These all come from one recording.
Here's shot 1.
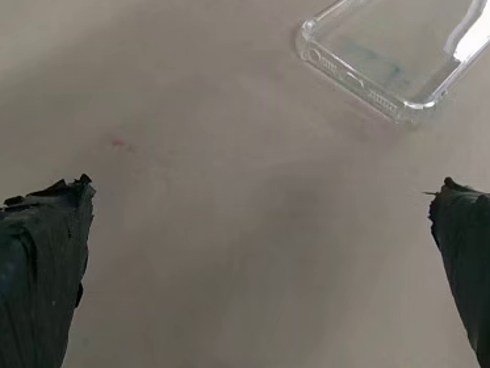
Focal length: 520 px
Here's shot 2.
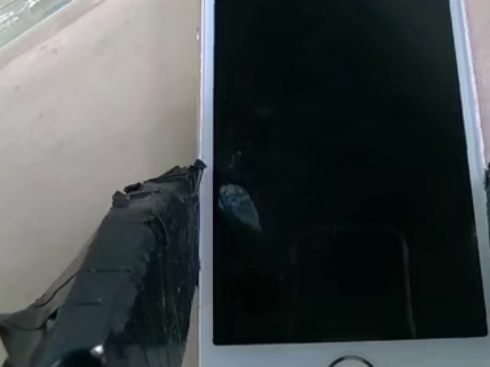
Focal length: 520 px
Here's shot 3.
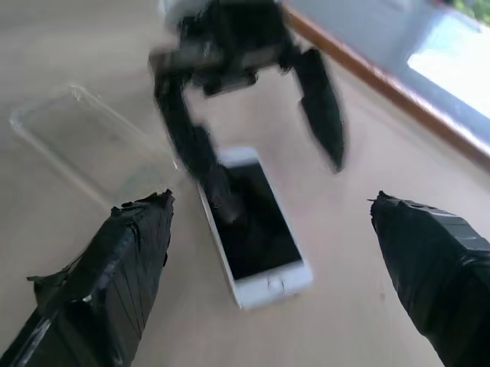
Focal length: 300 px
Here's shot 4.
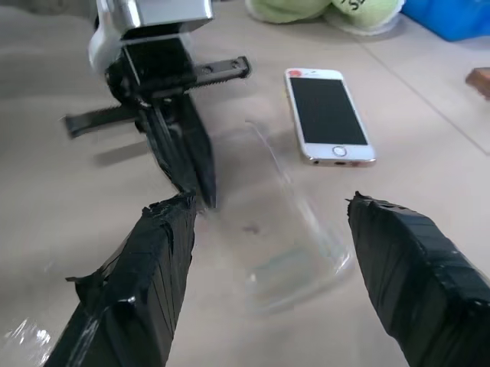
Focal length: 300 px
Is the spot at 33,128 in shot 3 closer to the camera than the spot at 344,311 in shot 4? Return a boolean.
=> false
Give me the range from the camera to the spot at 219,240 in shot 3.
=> about 203 mm
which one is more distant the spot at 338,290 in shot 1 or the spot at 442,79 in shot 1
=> the spot at 442,79 in shot 1
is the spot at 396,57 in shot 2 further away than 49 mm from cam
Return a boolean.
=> true
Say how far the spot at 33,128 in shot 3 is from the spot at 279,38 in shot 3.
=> about 188 mm
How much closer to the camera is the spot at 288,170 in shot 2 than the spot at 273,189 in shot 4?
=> 106 mm
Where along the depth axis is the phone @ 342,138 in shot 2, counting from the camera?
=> about 100 mm
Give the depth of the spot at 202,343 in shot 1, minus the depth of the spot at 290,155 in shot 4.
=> -92 mm
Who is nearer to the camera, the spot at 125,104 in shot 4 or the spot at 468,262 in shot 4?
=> the spot at 468,262 in shot 4
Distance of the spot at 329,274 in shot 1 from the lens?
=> about 154 mm
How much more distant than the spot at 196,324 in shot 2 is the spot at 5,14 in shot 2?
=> about 24 mm
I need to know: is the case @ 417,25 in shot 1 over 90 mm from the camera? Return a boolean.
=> true
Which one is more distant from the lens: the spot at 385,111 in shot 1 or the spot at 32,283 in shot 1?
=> the spot at 385,111 in shot 1
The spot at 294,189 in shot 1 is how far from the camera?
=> about 172 mm
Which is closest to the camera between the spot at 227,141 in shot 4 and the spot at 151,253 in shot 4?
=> the spot at 151,253 in shot 4
